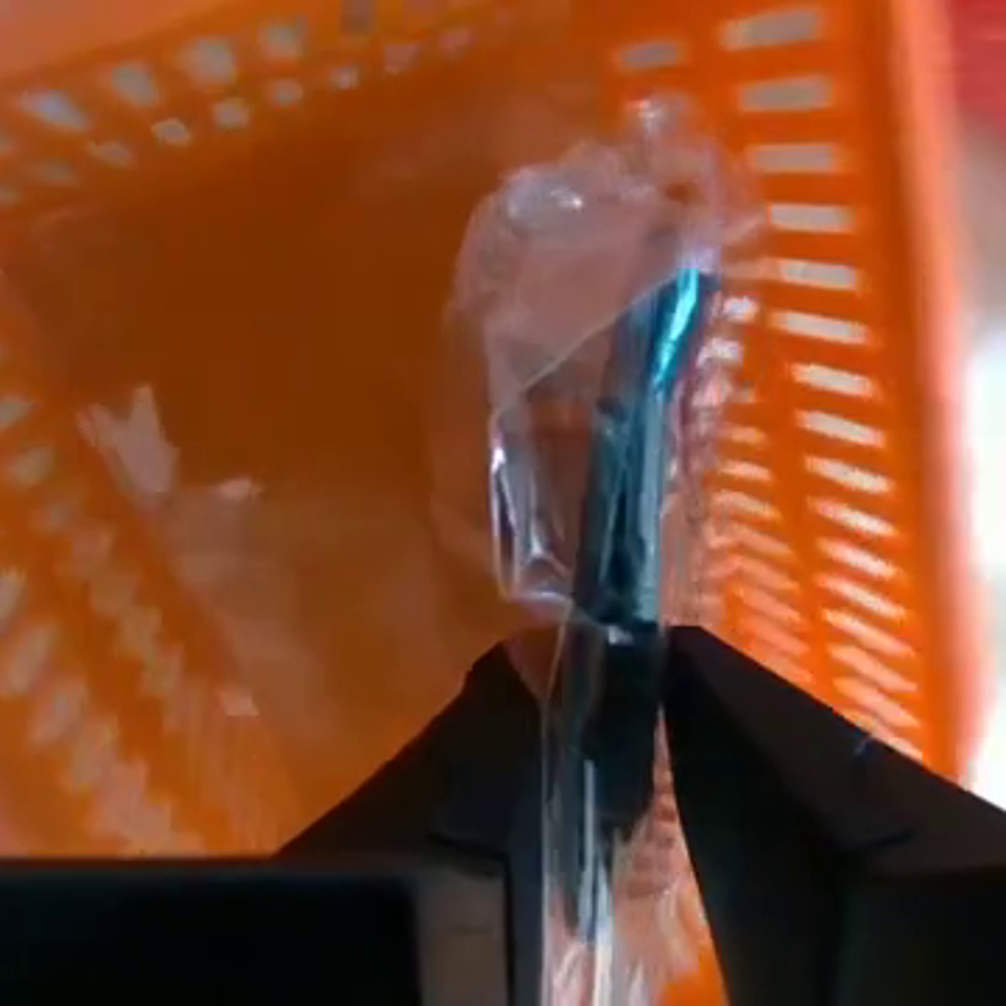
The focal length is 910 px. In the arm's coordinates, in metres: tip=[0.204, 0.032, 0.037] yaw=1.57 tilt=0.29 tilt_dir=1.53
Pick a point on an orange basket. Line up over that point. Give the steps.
Orange basket: pixel (129, 420)
Where the gripper would land: (518, 516)
Offset right in the image ≈ -0.057 m
Offset up in the image ≈ 0.022 m
Image right, in the arm's axes = (cos(yaw), sin(yaw)) = (cos(1.57), sin(1.57)) = (0.001, 1.000)
Image up, in the arm's axes = (-sin(yaw), cos(yaw)) = (-1.000, 0.001)
Move = offset right · image right + offset up · image up = -0.057 · (0.001, 1.000) + 0.022 · (-1.000, 0.001) = (-0.022, -0.057) m
Target = tip + move = (0.204, 0.032) + (-0.022, -0.057) = (0.182, -0.025) m
Length of the move = √((-0.022)² + (-0.057)²) = 0.061 m
Already lined up (within 0.02 m)? 0.061 ≥ 0.02, so no
